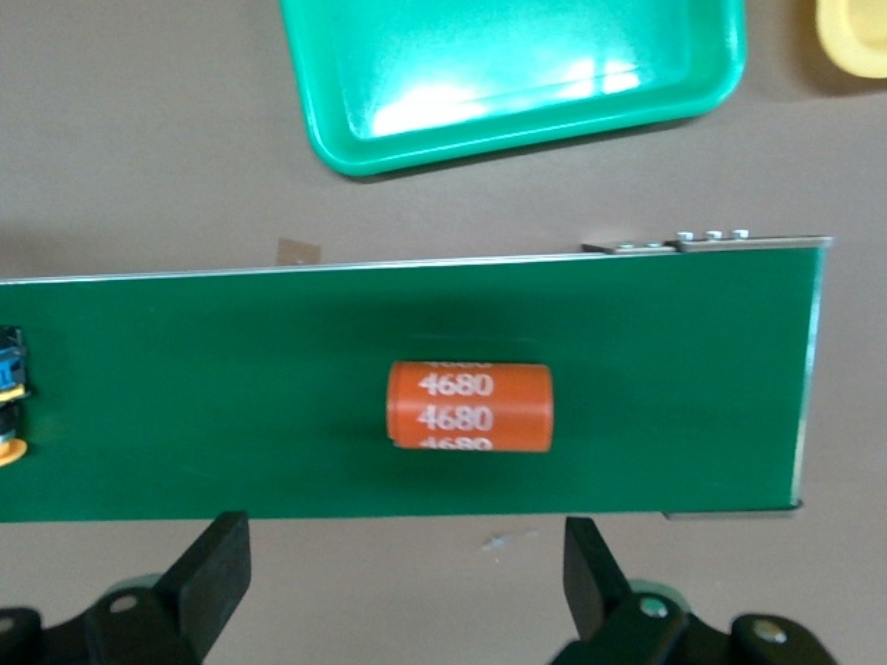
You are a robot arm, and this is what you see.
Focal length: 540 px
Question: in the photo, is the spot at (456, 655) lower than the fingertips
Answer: Yes.

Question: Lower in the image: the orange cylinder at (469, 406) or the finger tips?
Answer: In the image, the finger tips appear lower than the orange cylinder at (469, 406).

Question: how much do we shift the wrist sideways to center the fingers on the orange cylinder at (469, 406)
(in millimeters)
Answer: For the orange cylinder at (469, 406): 23 millimeters right.

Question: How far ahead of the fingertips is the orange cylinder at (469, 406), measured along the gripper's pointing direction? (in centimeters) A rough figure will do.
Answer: Something like 10 centimeters.

